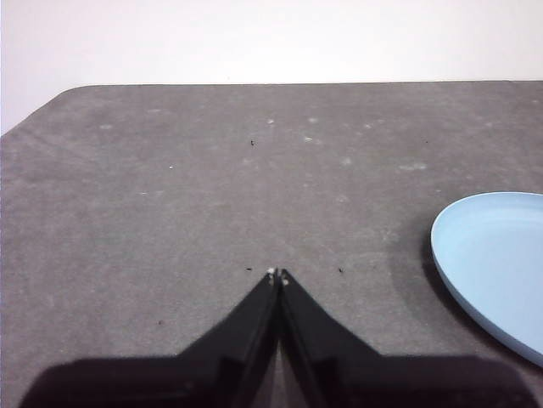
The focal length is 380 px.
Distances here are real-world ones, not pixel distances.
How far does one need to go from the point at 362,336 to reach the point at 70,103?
0.593m

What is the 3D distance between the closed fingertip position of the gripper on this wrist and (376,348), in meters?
0.143

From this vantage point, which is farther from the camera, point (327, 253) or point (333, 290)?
point (327, 253)

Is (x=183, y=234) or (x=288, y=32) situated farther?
(x=288, y=32)

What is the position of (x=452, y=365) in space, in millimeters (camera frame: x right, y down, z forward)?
(25, 23, 56)

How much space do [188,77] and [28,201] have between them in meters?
0.416

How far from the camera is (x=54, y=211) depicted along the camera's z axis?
36.7 cm

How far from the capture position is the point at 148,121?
0.562 metres

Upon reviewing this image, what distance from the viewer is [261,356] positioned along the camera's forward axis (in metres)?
0.093

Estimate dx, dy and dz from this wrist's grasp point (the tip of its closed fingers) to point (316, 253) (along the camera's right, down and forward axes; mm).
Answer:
(32, 14, 189)

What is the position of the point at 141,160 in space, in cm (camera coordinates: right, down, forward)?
(-16.2, -5.3, 45.8)

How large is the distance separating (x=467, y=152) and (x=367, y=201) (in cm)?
18.9

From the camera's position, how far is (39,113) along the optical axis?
1.919ft

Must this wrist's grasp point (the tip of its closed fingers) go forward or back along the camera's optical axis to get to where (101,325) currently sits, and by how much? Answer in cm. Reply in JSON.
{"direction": "forward", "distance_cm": 12.4}

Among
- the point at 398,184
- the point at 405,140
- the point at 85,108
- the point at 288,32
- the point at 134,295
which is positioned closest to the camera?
the point at 134,295

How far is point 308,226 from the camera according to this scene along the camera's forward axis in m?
0.353

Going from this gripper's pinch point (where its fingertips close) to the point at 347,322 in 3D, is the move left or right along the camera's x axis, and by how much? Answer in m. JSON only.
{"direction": "right", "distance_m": 0.047}

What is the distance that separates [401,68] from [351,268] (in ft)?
1.810

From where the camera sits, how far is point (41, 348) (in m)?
0.243

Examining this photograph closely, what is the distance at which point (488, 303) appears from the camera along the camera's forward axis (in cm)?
27.4

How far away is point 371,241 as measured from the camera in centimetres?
33.6

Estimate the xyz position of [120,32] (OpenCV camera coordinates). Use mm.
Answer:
(-272, -296, 669)

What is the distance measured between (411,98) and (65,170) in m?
0.543

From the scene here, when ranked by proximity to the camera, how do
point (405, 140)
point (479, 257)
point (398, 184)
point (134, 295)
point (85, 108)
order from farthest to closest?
point (85, 108)
point (405, 140)
point (398, 184)
point (479, 257)
point (134, 295)

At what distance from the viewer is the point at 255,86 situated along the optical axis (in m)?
0.715

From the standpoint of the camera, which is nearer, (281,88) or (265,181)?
(265,181)
